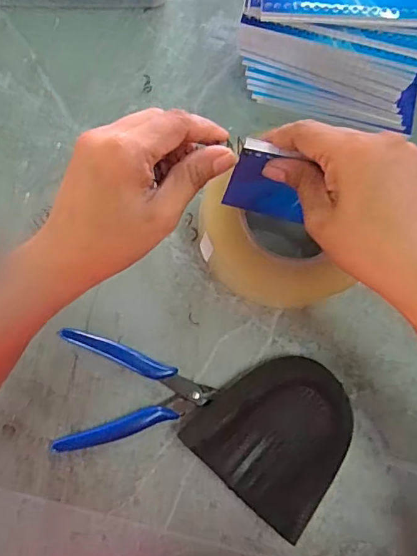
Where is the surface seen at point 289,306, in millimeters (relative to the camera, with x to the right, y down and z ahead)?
(62, 21, 398)

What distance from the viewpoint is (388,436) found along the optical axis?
38.9cm

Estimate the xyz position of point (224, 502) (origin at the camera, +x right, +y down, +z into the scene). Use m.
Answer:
(0.010, 0.159, 0.370)

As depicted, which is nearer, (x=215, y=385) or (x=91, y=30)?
(x=215, y=385)

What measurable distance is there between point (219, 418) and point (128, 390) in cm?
7.2

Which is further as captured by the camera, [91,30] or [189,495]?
[91,30]

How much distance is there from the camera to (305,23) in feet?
1.105

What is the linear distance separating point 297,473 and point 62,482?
0.166 meters

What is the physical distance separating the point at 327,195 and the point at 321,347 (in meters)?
0.164

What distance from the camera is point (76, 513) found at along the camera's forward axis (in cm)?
36.0

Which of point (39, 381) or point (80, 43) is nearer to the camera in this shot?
point (39, 381)

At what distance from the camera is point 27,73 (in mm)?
418

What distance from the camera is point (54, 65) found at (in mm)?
423

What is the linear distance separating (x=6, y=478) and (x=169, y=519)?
0.396ft

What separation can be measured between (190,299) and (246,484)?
0.444 feet

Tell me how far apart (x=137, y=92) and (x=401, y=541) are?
0.402 m

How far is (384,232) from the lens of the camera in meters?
0.242

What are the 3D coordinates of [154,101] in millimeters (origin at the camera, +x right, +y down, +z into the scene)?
(-48, -155, 424)

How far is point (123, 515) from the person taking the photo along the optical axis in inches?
14.26

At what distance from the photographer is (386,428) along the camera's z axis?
38.9cm

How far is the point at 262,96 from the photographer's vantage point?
0.426 m
